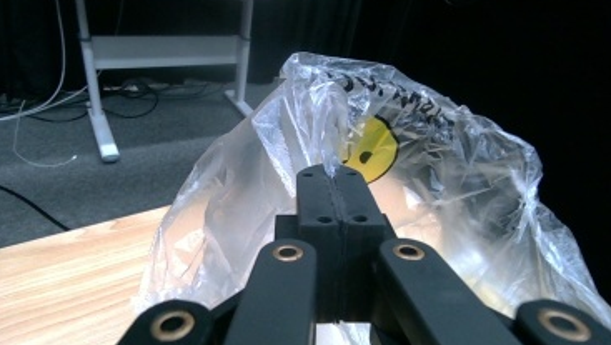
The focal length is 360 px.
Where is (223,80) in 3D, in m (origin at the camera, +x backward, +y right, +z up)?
(-2.303, -0.525, 0.587)

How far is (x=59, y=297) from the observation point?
0.37m

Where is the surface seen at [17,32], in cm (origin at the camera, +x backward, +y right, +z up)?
(-148.7, -123.2, 59.9)

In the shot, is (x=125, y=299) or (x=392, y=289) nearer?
(x=392, y=289)

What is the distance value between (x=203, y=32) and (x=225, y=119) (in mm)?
489

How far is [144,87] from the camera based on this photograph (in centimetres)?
200.9

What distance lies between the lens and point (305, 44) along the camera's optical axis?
2379mm

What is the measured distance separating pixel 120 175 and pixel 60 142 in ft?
1.16

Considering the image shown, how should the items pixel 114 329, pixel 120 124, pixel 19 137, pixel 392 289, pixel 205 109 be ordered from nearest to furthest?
pixel 392 289, pixel 114 329, pixel 19 137, pixel 120 124, pixel 205 109

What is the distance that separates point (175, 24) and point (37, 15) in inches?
23.95

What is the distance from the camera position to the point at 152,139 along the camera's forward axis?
1.67 m

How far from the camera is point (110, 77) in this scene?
1951 millimetres

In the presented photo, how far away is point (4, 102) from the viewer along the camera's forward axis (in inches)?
64.63

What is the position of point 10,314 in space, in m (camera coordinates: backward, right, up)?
(-0.348, -0.297, -0.143)

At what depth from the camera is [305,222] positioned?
8.4cm

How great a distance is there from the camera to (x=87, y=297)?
37.9 cm

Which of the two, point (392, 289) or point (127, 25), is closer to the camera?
point (392, 289)

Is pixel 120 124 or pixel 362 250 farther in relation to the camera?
pixel 120 124

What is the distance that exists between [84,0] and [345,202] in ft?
5.51

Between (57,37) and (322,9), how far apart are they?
1457 mm

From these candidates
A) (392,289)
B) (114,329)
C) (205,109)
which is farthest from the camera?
(205,109)

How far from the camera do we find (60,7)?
4.896ft

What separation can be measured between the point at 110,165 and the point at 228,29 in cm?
101.5
